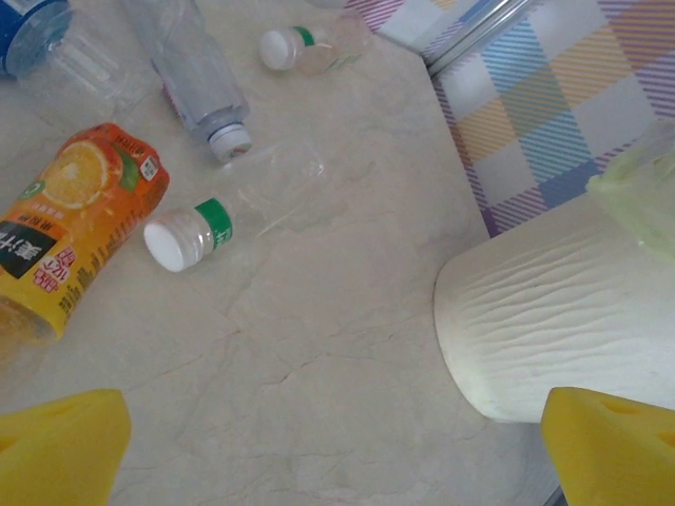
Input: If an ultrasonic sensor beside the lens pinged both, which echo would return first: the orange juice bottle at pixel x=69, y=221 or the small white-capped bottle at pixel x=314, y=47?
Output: the orange juice bottle
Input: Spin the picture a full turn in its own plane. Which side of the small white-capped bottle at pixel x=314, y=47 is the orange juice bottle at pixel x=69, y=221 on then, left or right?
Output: left
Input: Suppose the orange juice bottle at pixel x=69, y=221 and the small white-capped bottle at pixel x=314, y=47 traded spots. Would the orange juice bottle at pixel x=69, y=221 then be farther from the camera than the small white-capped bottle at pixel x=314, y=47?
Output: yes
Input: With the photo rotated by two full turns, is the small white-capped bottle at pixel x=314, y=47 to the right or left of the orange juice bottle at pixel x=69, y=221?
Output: right
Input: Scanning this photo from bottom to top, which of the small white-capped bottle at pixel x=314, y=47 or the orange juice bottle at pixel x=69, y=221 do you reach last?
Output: the small white-capped bottle
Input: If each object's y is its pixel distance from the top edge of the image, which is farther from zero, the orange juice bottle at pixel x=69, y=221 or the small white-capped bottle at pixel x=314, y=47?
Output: the orange juice bottle
